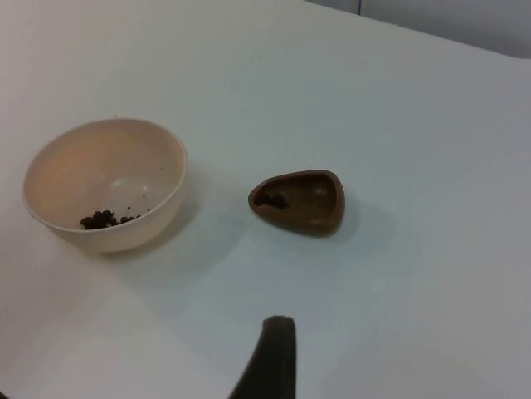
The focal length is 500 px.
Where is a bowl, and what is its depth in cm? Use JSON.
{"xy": [106, 182], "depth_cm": 52.7}
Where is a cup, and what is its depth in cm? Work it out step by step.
Position in the image: (298, 200)
Opposite edges: (249, 203), (344, 203)
Size in the image = 344 - 249 = 95 px
Actual size ≈ 9.1 cm
Depth = focal length * actual size / size in the image = 500 * 9.1 / 95 = 47.9 cm
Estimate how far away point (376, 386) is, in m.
0.39
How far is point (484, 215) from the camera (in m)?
0.50
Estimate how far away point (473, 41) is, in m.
0.73
